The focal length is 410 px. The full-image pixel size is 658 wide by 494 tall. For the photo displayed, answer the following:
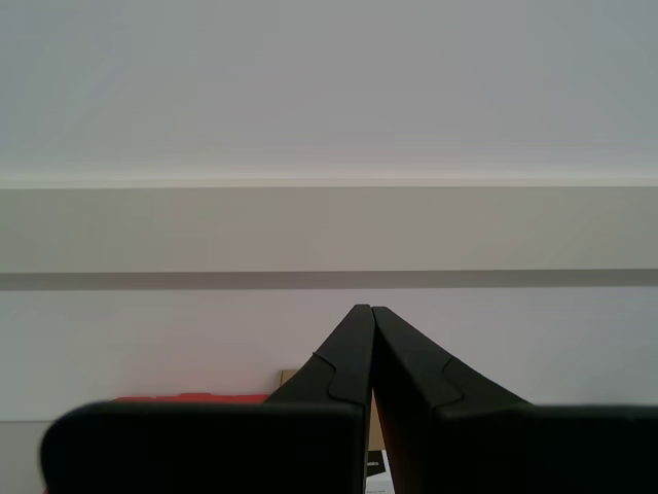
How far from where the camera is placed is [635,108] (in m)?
0.409

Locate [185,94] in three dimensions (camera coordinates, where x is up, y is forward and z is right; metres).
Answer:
(0.145, 0.385, -0.136)

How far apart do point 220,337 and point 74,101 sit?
0.262m

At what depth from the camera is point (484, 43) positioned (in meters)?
0.385

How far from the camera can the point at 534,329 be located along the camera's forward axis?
472 millimetres

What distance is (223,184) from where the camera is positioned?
399mm

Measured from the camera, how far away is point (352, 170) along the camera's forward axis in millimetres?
413

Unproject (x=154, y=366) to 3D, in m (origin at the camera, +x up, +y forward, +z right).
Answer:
(-0.120, 0.403, -0.173)

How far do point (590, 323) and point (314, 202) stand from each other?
14.33 inches

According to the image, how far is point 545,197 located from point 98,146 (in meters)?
0.446

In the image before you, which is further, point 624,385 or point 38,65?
point 624,385

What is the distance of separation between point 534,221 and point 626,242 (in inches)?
4.56

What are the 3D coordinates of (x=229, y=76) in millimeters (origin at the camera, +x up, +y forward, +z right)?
(164, 389, -95)

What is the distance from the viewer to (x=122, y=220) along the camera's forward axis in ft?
1.259

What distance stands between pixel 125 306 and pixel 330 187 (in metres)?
0.232

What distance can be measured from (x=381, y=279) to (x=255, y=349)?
15.2 centimetres

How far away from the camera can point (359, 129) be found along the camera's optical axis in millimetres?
404

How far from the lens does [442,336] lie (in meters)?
0.456

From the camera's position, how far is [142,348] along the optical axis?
0.399 m
